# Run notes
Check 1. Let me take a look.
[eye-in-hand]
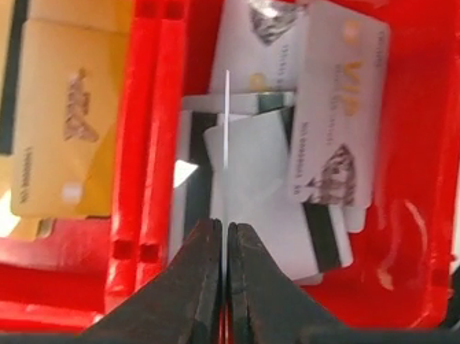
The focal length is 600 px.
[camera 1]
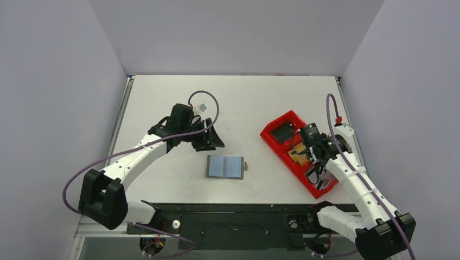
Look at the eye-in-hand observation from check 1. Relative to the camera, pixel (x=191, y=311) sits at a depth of 9 cm.
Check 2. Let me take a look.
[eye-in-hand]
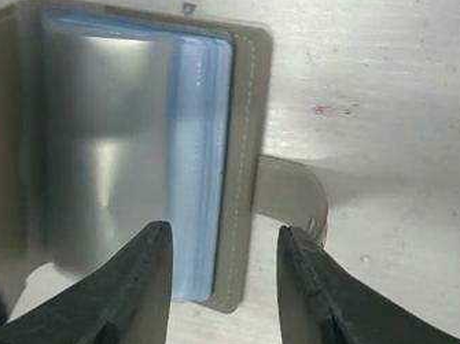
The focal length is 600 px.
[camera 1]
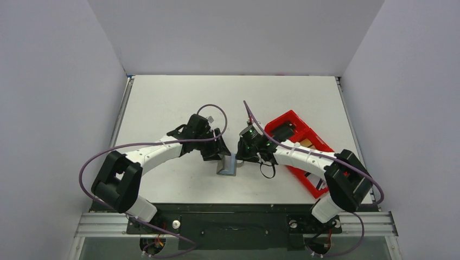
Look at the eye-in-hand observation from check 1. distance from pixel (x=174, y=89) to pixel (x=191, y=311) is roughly 14 cm
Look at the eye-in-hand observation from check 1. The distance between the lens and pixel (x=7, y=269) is 28 cm.
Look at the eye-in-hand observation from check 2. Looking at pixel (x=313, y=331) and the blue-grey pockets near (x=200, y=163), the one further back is the blue-grey pockets near (x=200, y=163).
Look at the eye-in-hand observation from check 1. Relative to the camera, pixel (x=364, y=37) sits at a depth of 29 cm.
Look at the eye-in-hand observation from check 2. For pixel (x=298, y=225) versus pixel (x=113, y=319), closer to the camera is pixel (x=113, y=319).
